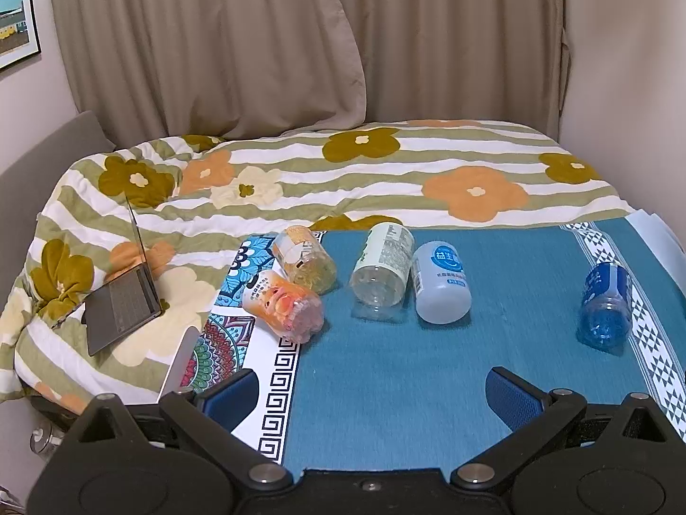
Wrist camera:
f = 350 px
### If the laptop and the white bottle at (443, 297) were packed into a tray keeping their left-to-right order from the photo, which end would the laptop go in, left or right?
left

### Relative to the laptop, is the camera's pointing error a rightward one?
yes

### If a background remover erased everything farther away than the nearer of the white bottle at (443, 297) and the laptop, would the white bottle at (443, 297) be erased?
no

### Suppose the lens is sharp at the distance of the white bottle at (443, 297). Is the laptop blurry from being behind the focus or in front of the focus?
behind the focus

